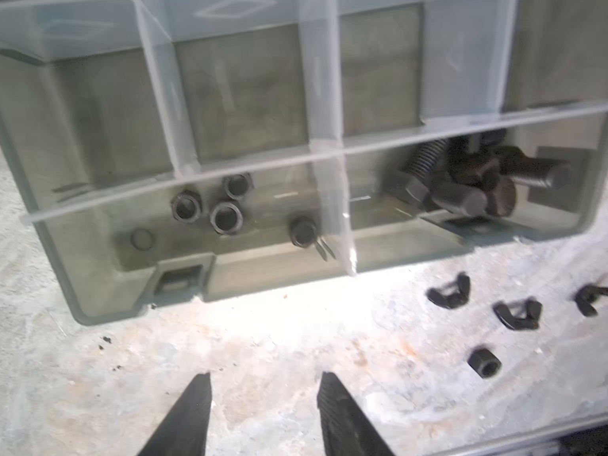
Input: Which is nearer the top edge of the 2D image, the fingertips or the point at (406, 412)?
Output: the fingertips
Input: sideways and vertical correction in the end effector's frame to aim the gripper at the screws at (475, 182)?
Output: right by 13.0 cm / up by 3.8 cm
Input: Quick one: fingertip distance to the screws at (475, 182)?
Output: approx 16.7 cm
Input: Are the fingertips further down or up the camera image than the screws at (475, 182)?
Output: down
